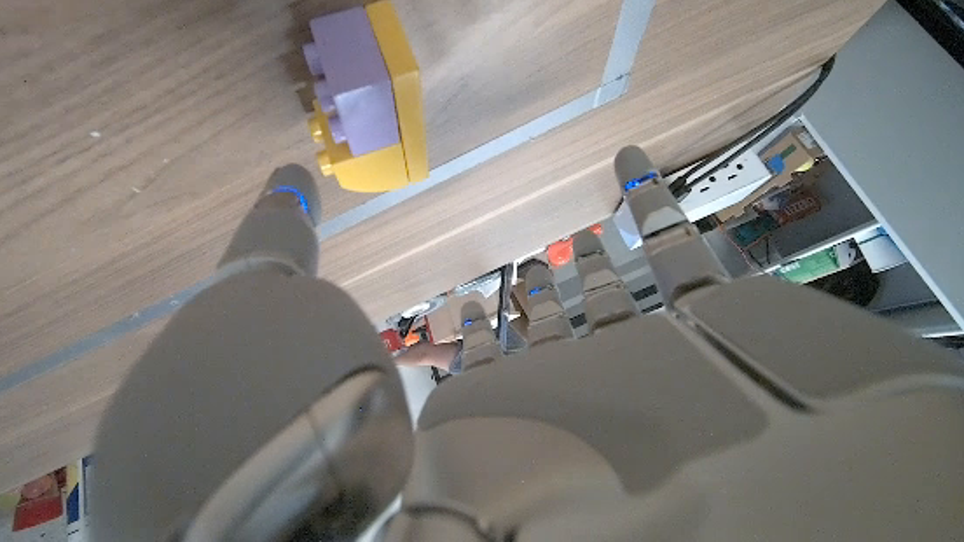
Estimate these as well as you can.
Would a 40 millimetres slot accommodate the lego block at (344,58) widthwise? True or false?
True.
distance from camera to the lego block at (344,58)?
12.4 centimetres.
